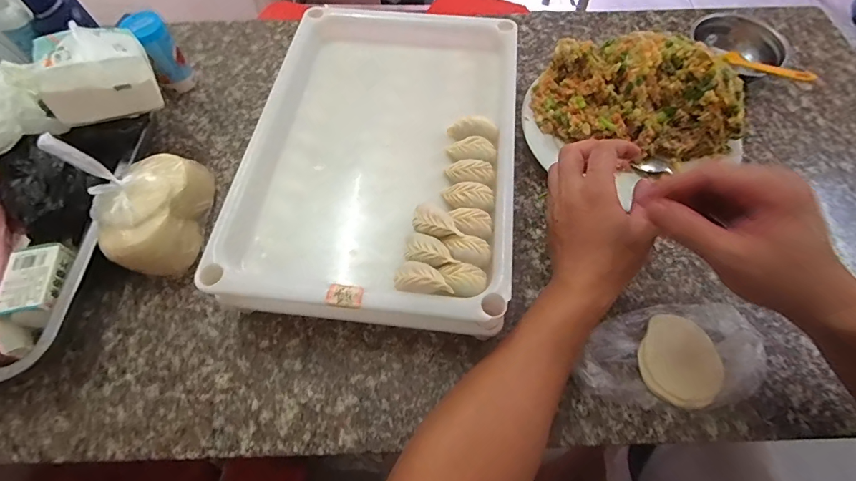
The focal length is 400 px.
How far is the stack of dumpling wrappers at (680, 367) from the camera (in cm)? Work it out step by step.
Edges: (680, 316), (681, 408)
Actual span ≈ 8.6 cm
Span in pixels = √((681 − 680)² + (408 − 316)²) = 92 px
Depth = focal length × actual span / span in pixels = 400 × 8.6 / 92 = 37.4 cm
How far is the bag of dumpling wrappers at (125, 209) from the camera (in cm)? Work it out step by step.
Edges: (37, 145), (213, 174)
Actual span ≈ 17.5 cm
Span in pixels = √((213 − 37)² + (174 − 145)²) = 178 px
Depth = focal length × actual span / span in pixels = 400 × 17.5 / 178 = 39.3 cm
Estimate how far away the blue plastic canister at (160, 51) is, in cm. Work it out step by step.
Edges: (130, 13), (190, 89)
Actual span ≈ 12.6 cm
Span in pixels = √((190 − 130)² + (89 − 13)²) = 97 px
Depth = focal length × actual span / span in pixels = 400 × 12.6 / 97 = 52.0 cm
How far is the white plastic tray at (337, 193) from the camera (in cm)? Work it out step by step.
Edges: (354, 8), (354, 321)
Actual span ≈ 32.6 cm
Span in pixels = 321 − 8 = 313 px
Depth = focal length × actual span / span in pixels = 400 × 32.6 / 313 = 41.7 cm
